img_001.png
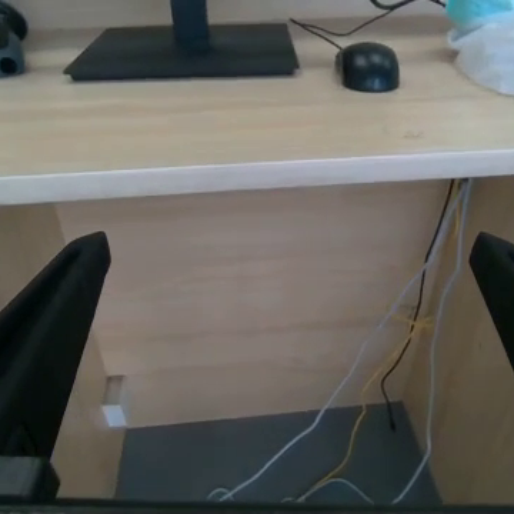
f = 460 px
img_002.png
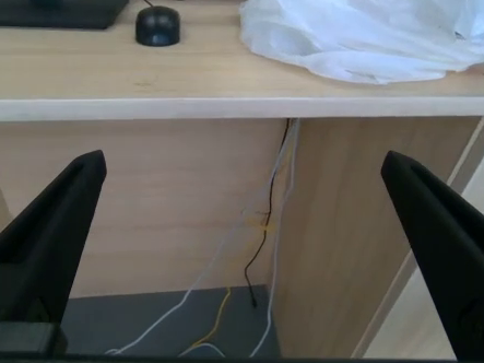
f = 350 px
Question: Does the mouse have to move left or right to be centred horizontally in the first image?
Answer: Left

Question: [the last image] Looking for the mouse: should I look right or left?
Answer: Left

